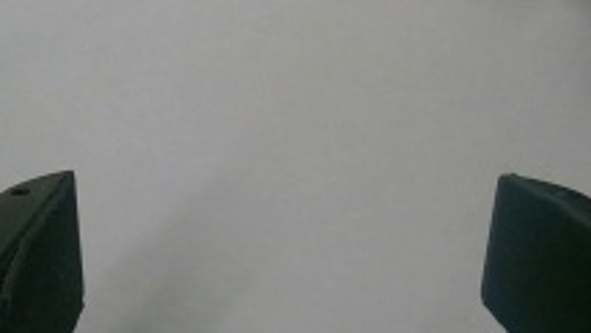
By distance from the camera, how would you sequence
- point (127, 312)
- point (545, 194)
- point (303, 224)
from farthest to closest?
point (303, 224), point (127, 312), point (545, 194)

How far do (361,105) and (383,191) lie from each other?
3.6 cm

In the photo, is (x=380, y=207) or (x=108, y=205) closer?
(x=108, y=205)

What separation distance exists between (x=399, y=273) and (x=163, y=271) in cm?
7.4

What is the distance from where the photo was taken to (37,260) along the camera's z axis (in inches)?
3.02

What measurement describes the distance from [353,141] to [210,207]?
0.061m

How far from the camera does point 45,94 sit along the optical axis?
0.171 metres

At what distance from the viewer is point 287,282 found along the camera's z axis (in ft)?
0.552

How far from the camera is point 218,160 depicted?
0.182 meters

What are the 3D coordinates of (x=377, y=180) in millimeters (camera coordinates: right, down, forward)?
(27, 5, 204)

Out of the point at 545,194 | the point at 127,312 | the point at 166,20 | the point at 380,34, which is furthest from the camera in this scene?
the point at 380,34

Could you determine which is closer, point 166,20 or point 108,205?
point 108,205

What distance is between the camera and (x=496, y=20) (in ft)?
0.944

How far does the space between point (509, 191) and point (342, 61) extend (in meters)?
0.135

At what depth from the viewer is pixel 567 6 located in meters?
0.318

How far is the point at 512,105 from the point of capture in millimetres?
256

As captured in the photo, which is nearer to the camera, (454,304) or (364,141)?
(454,304)

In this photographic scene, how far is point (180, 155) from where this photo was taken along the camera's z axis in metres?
0.178

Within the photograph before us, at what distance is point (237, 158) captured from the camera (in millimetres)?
185

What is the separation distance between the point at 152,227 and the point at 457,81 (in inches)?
5.74

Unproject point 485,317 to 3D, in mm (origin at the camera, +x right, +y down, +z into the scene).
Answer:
(58, 47, 190)

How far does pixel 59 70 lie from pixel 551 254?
14.6 cm

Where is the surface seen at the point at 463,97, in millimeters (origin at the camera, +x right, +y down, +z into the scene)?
(65, -27, 247)
